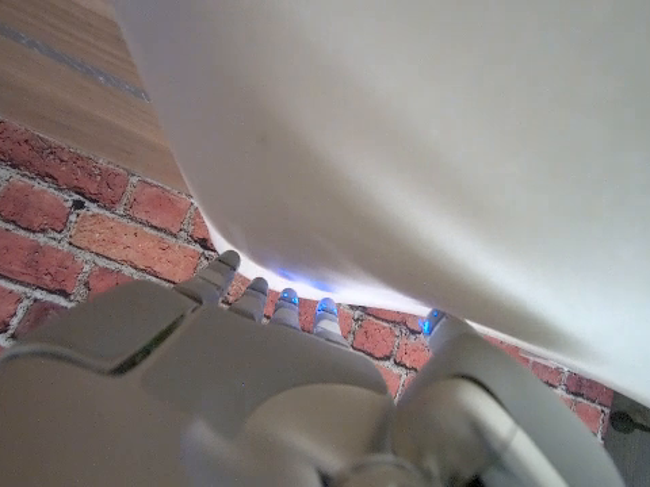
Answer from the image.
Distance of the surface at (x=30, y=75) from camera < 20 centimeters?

nope

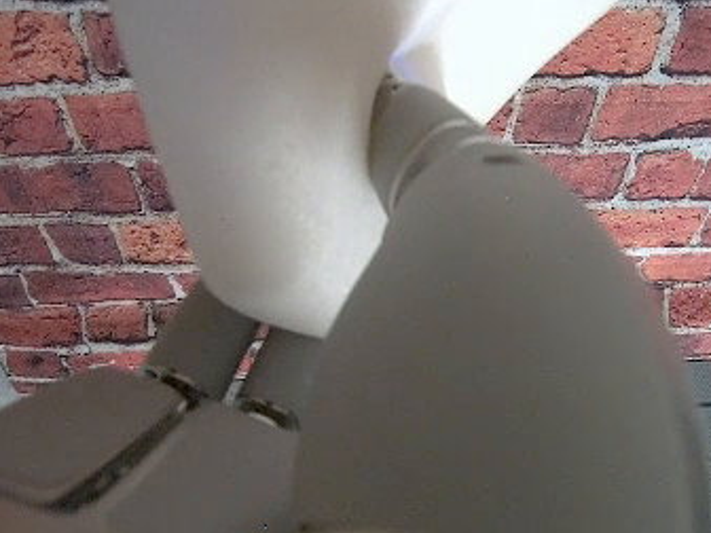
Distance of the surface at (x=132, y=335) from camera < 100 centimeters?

yep

